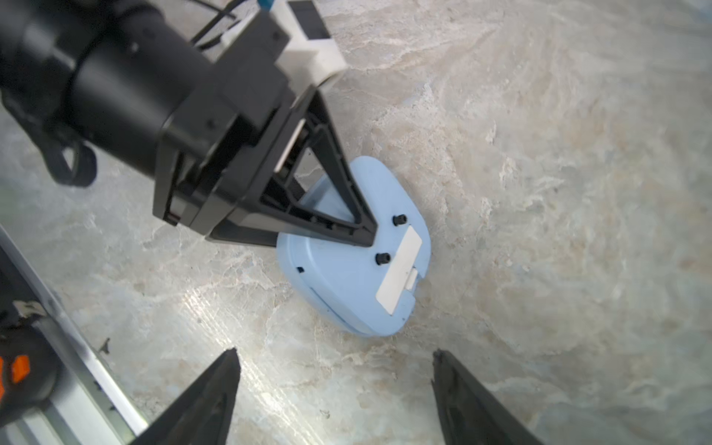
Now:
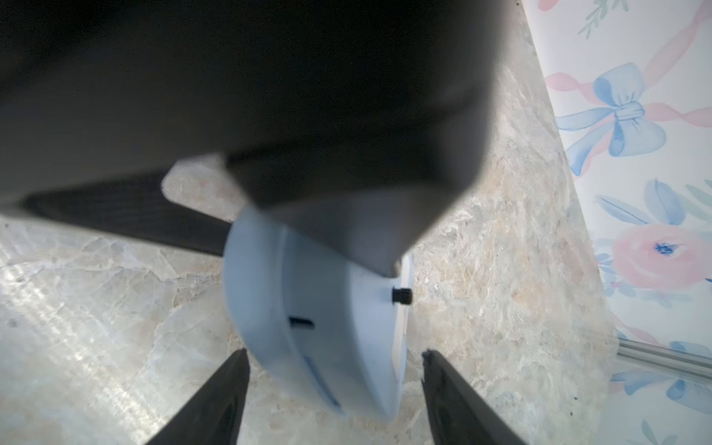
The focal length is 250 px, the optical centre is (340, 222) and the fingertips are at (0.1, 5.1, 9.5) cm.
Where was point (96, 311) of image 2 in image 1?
[234, 312]
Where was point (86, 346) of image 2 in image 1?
[232, 334]
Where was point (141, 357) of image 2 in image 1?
[261, 341]
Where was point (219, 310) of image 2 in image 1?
[304, 307]
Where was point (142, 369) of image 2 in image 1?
[262, 350]
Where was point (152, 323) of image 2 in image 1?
[264, 319]
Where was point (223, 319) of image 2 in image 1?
[308, 314]
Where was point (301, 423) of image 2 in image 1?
[388, 406]
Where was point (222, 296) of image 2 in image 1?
[302, 296]
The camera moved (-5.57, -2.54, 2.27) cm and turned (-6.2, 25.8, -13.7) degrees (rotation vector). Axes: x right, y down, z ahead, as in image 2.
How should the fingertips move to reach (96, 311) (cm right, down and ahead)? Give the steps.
Match in image 1: (234, 312)
Lens distortion: small
With the camera's turn undone = (234, 312) rotated by (6.2, -25.8, 13.7) degrees = (37, 258)
Parallax in x = 37 - 96 = -59 px
Pixels from centre = 37 - 340 = -303 px
Depth = (focal length × move right - pixels from centre × move ahead) / parallax = (250 × (-5.57) - (-303) × 2.27) / (-59) = (-1392.5 - (-687.81)) / (-59) = -704.69 / (-59) = 11.9 cm
Right of the camera ≈ -11.7 cm
Down from the camera ≈ 4.0 cm
Offset = (right, down, depth) - fingertips = (-11.7, 4.0, 11.9) - (0.1, 5.1, 9.5) = (-11.8, -1.1, 2.4) cm
Between the fingers? no
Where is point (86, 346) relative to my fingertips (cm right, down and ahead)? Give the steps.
Match in image 1: (232, 334)
Lens distortion: small, but non-square pixels can throw off triangulation
Depth by eye ≈ 12.3 cm
Right of the camera ≈ -12.6 cm
Down from the camera ≈ 5.7 cm
Offset = (right, down, depth) - fingertips = (-12.6, 5.7, 12.3) - (0.1, 5.1, 9.5) = (-12.7, 0.6, 2.8) cm
Between the fingers? no
